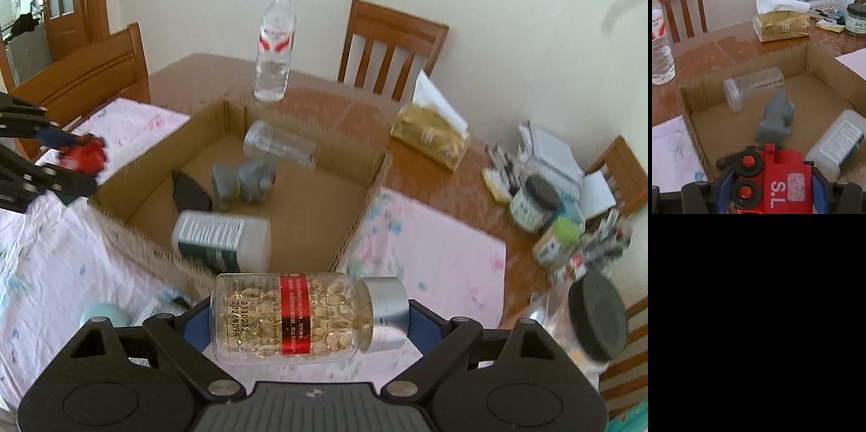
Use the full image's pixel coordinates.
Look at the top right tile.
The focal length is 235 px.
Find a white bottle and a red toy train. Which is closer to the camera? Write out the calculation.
White bottle: at (840, 144), depth ≈ 24.4 cm
Red toy train: at (786, 188), depth ≈ 13.0 cm
Comparison: 13.0 < 24.4
Answer: red toy train
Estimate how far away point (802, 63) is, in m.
0.432
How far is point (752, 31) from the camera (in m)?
0.611
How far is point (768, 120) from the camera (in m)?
0.294
